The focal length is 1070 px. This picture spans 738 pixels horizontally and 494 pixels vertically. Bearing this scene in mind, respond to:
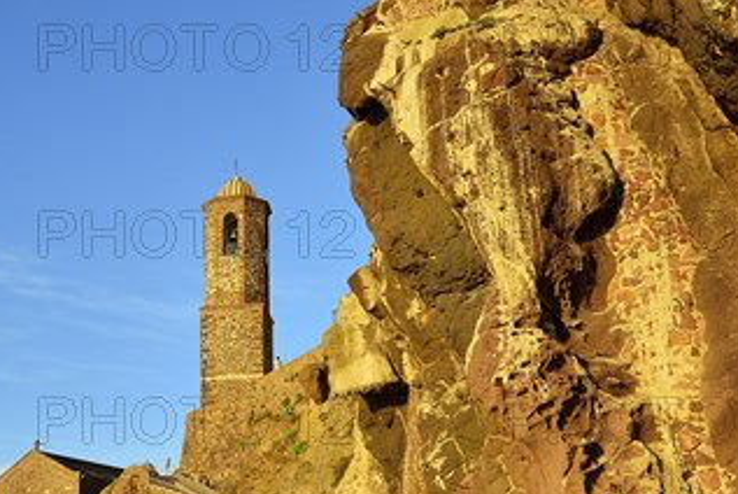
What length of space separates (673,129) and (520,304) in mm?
3284

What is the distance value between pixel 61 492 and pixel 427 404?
24817mm

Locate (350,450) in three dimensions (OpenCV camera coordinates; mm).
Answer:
(-430, 4687, 24612)

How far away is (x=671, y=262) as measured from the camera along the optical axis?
15629 mm

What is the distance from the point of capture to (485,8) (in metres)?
17.3

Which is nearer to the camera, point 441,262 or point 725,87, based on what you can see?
point 725,87

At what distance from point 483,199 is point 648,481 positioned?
4.51 m

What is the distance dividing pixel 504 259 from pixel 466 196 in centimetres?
115

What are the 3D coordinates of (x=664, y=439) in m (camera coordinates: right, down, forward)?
(4.00, 2.62, 14.97)

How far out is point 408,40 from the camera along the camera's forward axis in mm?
18046

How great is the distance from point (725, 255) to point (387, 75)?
598 cm

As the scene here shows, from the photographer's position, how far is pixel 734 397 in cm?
1478

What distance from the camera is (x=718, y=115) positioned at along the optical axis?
15326 millimetres

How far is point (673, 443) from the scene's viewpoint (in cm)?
1493

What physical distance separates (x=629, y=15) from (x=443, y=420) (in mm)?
6805

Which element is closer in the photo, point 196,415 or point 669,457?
point 669,457

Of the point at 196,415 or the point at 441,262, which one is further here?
the point at 196,415

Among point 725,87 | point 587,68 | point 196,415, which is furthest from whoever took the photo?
point 196,415

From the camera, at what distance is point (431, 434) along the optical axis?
17.7m

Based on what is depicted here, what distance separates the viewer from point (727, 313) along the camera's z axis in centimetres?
1512

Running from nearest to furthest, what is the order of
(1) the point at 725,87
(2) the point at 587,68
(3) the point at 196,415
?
(1) the point at 725,87 → (2) the point at 587,68 → (3) the point at 196,415

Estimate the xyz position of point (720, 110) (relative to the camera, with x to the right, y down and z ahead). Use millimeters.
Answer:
(4735, -1831, 15218)

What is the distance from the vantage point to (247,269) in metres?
49.1
